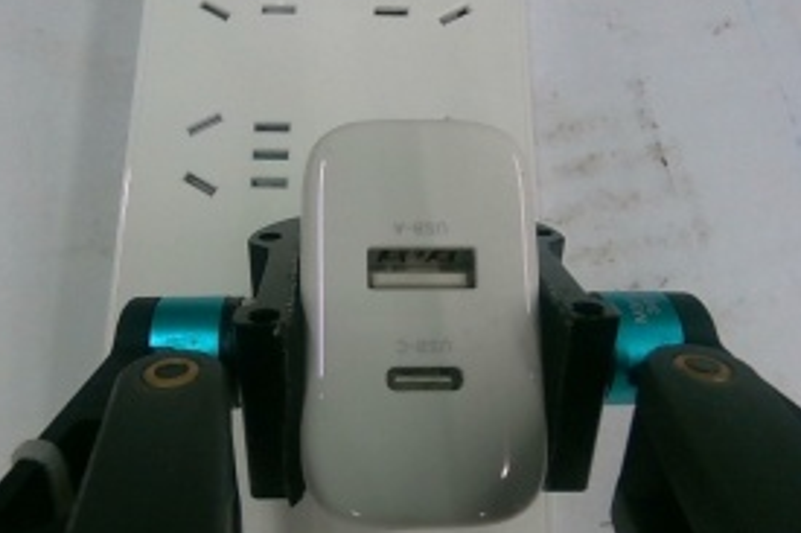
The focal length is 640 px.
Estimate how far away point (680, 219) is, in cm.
16.2
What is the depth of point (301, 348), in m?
0.09
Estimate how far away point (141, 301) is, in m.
0.09
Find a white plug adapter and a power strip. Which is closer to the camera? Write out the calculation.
White plug adapter: at (423, 429), depth ≈ 8.5 cm
Power strip: at (295, 48), depth ≈ 13.9 cm
Depths: 8.5 < 13.9
Closer to the camera: white plug adapter
